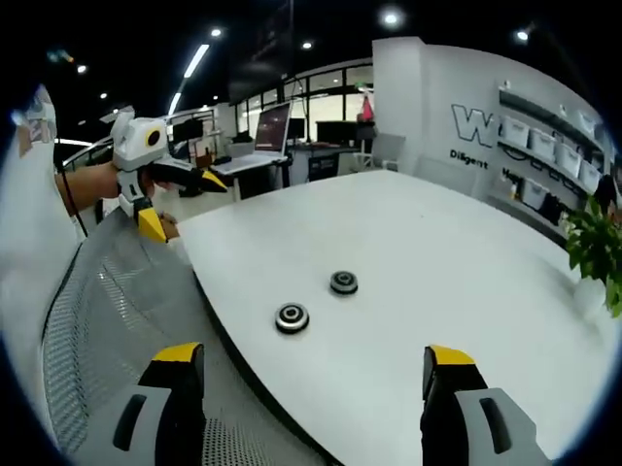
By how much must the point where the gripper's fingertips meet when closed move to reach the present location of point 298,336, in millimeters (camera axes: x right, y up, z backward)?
(-22, -50, -113)

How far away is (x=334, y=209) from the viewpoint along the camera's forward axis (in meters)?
0.57

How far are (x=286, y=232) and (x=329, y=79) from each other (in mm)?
3821

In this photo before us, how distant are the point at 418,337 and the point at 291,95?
4.51 meters

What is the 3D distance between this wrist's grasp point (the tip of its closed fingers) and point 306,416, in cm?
11.0

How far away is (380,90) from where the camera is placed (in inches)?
77.75

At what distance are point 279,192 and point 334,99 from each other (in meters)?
3.38

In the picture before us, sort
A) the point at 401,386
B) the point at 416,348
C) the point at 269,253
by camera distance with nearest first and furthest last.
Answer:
the point at 401,386 → the point at 416,348 → the point at 269,253

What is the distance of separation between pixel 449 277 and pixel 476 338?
142 millimetres

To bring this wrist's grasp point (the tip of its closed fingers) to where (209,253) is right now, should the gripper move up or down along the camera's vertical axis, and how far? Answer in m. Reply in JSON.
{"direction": "up", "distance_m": 0.047}

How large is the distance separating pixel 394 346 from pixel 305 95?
4357 mm

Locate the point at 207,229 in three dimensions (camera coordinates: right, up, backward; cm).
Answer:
(-26.7, 4.3, -47.1)

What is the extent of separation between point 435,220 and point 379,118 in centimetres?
228.5

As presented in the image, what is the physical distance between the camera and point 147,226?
16.1 centimetres

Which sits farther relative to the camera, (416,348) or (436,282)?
(436,282)

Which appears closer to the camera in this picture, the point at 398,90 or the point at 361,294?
the point at 361,294

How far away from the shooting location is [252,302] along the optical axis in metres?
0.28

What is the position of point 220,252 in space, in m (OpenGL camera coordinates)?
(-0.189, -0.012, -0.387)

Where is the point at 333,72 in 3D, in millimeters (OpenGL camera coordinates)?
(365, 3117, -2681)

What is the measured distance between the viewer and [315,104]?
326.5 centimetres

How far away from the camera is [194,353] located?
3.26 inches

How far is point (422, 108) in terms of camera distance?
1776 mm

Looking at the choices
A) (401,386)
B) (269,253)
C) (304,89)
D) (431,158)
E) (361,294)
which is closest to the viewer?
(401,386)

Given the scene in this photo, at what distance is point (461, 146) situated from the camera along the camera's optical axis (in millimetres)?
1725

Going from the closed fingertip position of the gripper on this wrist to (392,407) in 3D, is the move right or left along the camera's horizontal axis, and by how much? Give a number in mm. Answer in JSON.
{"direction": "right", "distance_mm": 78}

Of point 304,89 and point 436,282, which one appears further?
point 304,89

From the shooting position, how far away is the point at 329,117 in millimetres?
3208
